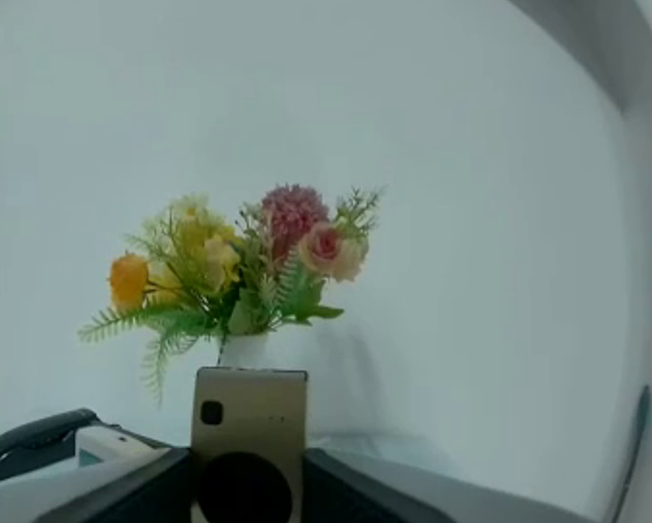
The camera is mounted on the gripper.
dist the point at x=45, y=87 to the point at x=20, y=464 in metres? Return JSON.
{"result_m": 0.801}
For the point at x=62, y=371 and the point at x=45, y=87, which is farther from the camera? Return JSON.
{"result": "point at x=45, y=87"}
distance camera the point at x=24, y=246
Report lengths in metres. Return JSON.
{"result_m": 0.405}
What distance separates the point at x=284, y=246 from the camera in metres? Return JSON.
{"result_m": 0.247}
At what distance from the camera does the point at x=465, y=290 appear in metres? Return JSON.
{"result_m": 0.513}
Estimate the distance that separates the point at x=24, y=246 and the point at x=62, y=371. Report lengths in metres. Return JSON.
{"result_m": 0.286}
